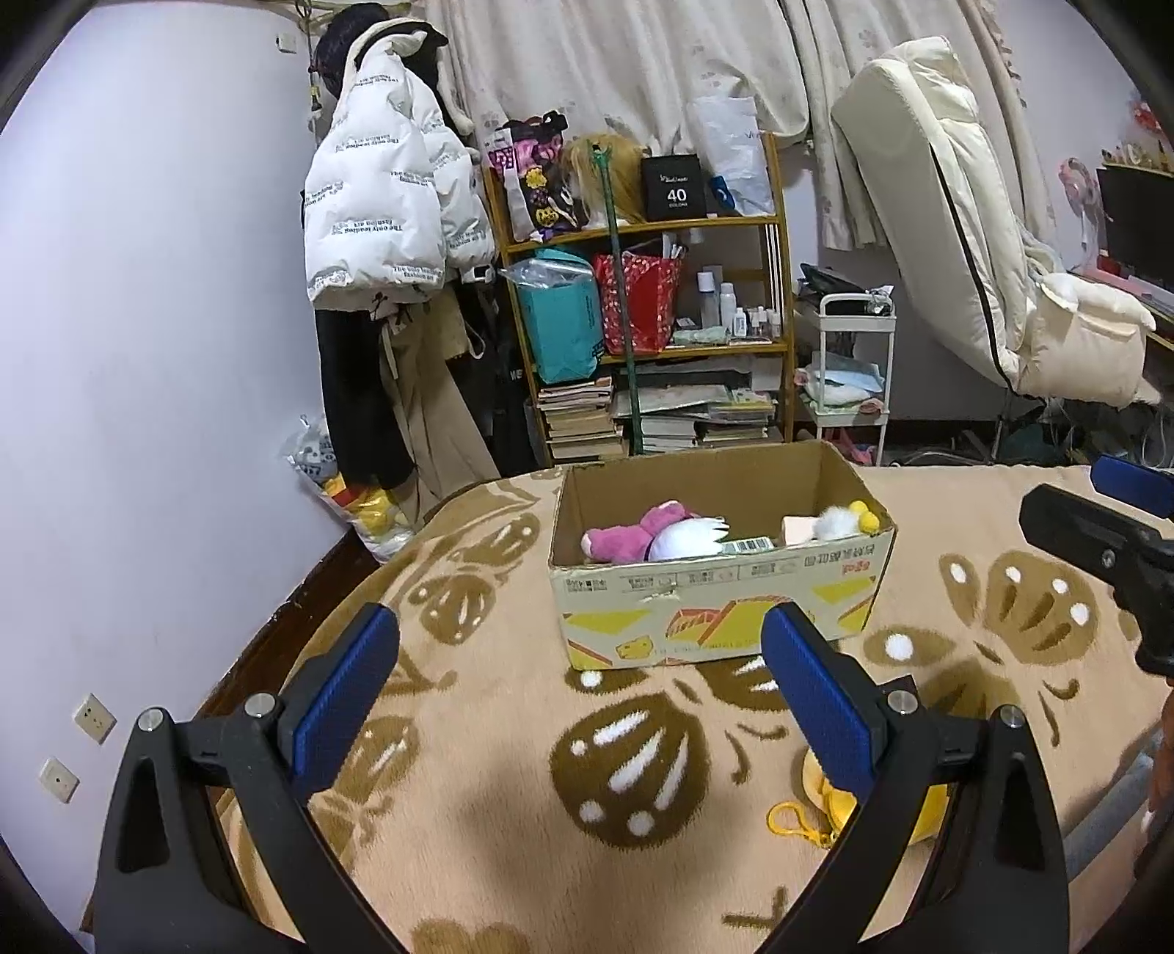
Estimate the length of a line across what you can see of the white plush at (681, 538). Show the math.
True size ≈ 5.2 cm
Endpoints: (652, 541), (727, 535)
Size in pixels = √((727 - 652)² + (541 - 535)²) = 75 px
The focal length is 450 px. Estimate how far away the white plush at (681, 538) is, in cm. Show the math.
Distance from the camera = focal length · true size / size in pixels = 450 · 5.2 / 75 = 31.2 cm
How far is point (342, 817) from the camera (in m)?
0.235
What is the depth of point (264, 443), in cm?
95.2
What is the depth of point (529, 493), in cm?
63.0
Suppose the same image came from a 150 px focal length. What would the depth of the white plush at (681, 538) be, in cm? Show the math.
Distance from the camera = focal length · true size / size in pixels = 150 · 5.2 / 75 = 10.4 cm
